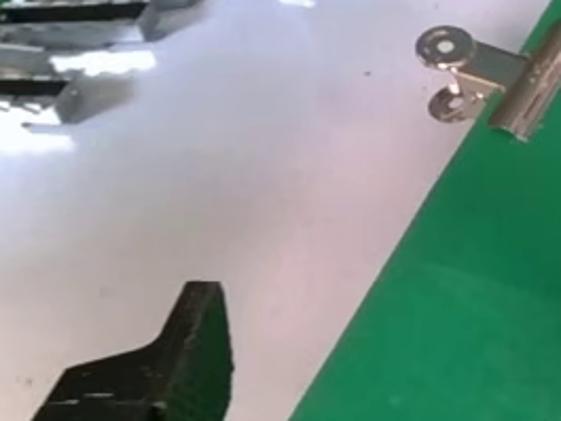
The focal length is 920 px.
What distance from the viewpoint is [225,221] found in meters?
0.54

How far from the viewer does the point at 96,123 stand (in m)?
0.64

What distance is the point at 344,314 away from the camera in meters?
0.47

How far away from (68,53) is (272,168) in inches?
8.90

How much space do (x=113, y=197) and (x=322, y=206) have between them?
0.445ft

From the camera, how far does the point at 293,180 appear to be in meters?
0.55

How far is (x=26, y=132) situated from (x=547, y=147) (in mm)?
411

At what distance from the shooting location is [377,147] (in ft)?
1.81

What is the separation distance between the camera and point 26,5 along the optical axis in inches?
28.87

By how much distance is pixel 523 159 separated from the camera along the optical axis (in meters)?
0.35

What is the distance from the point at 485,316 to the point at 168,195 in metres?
0.30

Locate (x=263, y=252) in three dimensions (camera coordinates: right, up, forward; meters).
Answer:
(-0.008, -0.024, 0.516)

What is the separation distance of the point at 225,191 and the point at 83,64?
0.20 meters

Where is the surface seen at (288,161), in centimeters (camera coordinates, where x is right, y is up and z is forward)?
(0.7, 2.9, 56.2)

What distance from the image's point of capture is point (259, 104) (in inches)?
23.98

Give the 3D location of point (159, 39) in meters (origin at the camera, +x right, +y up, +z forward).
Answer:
(-0.084, 0.123, 0.694)

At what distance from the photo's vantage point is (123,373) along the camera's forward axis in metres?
0.14
